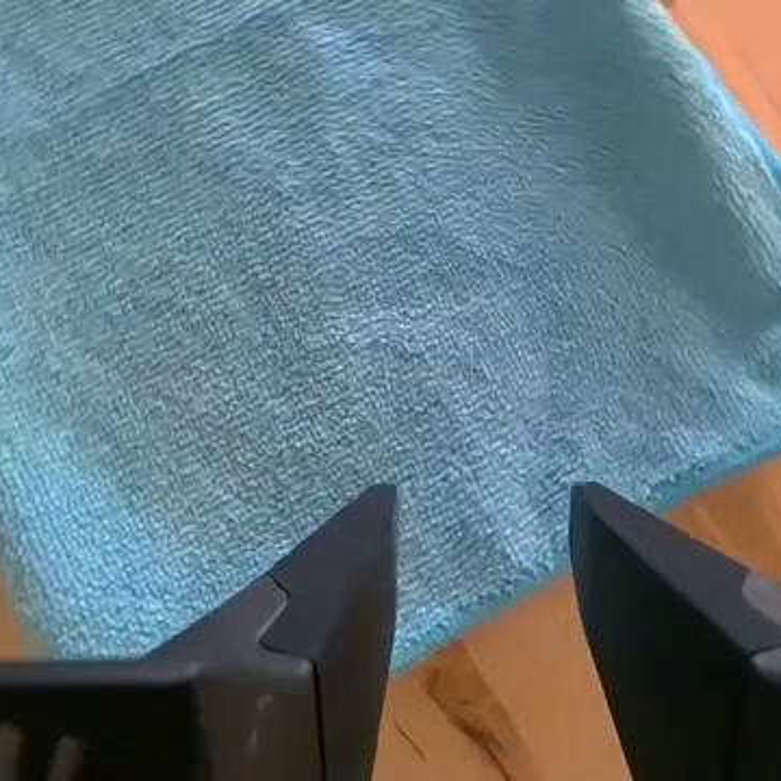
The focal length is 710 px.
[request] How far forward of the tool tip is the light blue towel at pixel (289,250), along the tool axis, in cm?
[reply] Around 6.9 cm forward.
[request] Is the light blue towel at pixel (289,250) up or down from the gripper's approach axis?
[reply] Move the gripper up.
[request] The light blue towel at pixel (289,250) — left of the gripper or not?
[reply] Yes.
